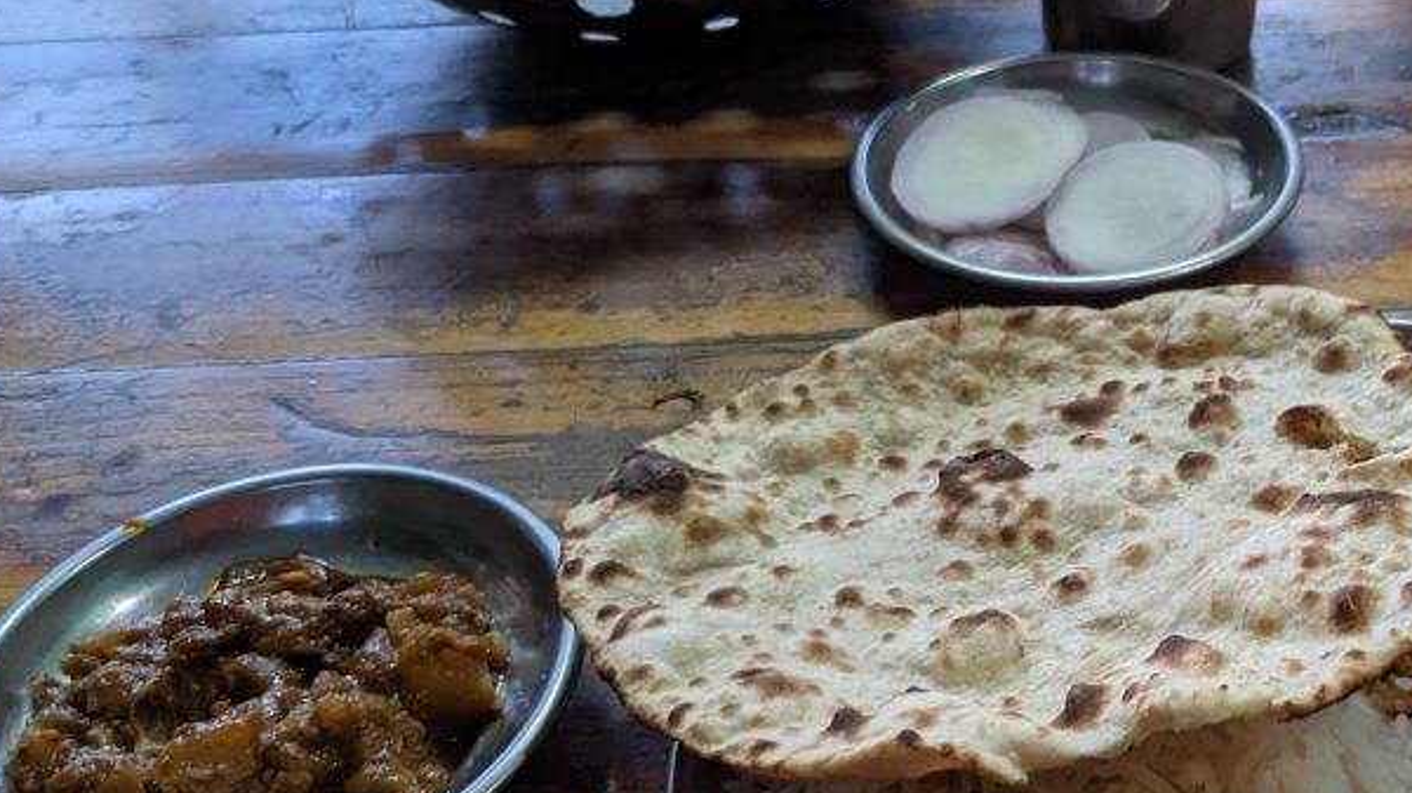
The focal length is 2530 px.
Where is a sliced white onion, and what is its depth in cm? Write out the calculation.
Location: (984, 161)
Edge pixels: (897, 196), (1083, 121)
Size in pixels = √((1083 - 897)² + (196 - 121)²) = 201 px
True size ≈ 5.8 cm
Distance = focal length × true size / size in pixels = 2530 × 5.8 / 201 = 73.0 cm
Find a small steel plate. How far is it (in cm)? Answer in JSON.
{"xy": [189, 565], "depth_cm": 61.7}
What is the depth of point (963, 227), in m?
0.711
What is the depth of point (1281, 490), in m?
0.569
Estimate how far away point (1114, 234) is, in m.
0.701
